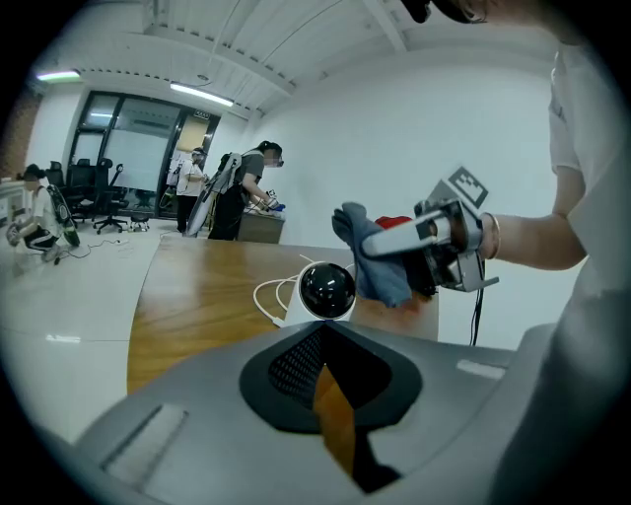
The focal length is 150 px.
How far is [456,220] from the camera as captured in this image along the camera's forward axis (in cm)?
13.6

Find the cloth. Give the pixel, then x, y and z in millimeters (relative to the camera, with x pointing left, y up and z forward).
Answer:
(379, 262), at (-68, -14, 161)

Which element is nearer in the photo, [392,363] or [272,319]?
[392,363]

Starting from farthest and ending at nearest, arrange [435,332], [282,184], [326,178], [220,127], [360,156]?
[220,127]
[282,184]
[326,178]
[360,156]
[435,332]

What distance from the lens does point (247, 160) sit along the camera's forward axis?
1.114 metres

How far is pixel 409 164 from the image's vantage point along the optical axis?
0.780 metres

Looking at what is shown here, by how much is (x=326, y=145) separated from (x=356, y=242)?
1.463 meters

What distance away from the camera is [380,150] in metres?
0.910

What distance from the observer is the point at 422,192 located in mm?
739

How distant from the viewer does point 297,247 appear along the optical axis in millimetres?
639

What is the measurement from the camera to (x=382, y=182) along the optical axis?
2.999 ft

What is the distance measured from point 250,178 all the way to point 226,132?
2950mm

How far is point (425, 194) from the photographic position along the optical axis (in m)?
0.726

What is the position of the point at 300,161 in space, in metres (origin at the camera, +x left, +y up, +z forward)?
(0.208, 0.995, 1.500)

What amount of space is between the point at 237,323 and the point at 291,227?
1.436 m

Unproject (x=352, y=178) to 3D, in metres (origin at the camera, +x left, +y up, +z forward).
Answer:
(-0.259, 0.565, 1.072)

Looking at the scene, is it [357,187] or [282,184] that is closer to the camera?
[357,187]

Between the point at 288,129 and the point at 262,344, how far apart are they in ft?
7.998
